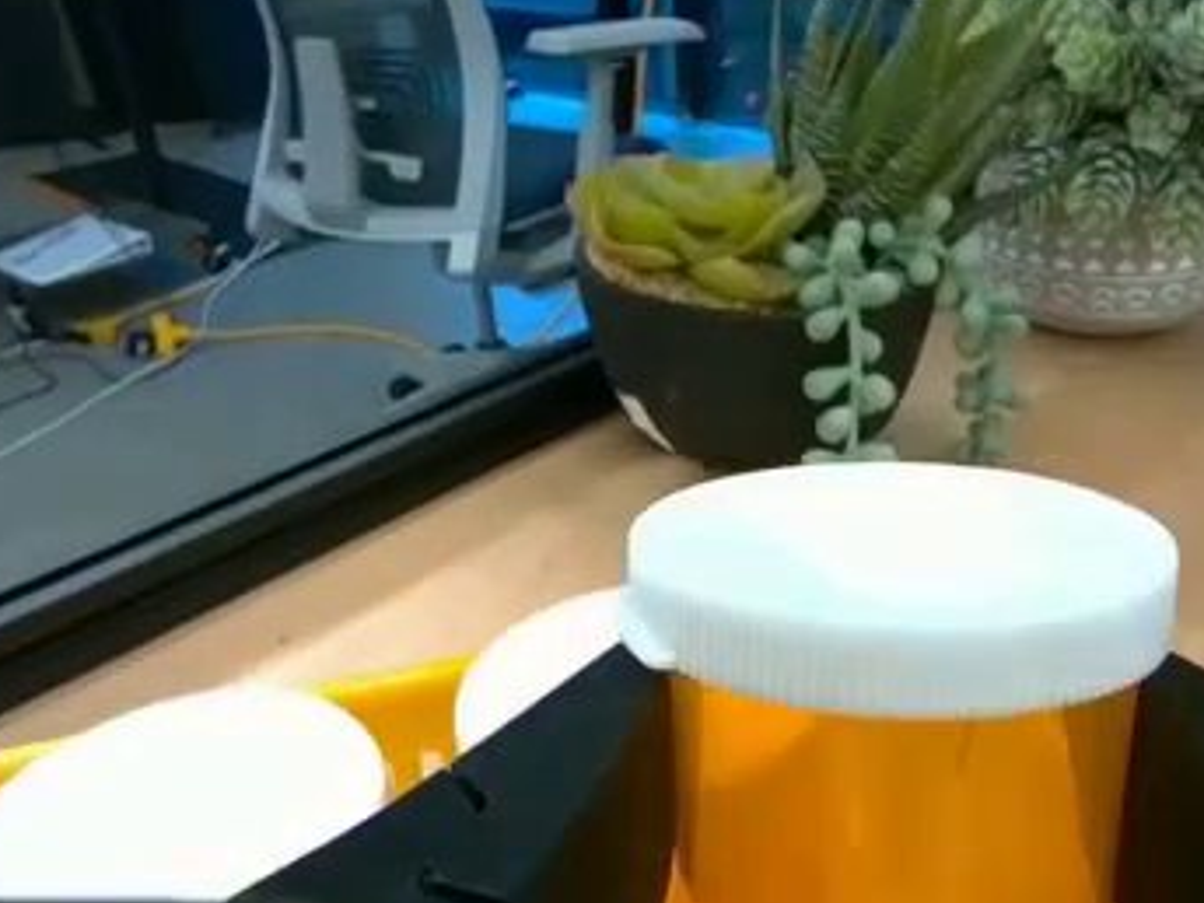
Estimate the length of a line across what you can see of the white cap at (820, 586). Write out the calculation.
Physical size ≈ 4.0 cm
Edges: (626, 576), (1175, 605)
Apparent size = sqrt((1175 - 626)^2 + (605 - 576)^2) = 550 px
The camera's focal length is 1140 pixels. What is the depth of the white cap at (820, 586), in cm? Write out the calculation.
Depth = focal length * physical size / apparent size = 1140 * 4.0 / 550 = 8.3 cm
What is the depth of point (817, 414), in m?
0.285
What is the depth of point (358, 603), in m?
0.265
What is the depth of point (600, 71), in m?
1.616
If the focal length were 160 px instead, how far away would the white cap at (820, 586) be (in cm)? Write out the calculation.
Depth = focal length * physical size / apparent size = 160 * 4.0 / 550 = 1.2 cm
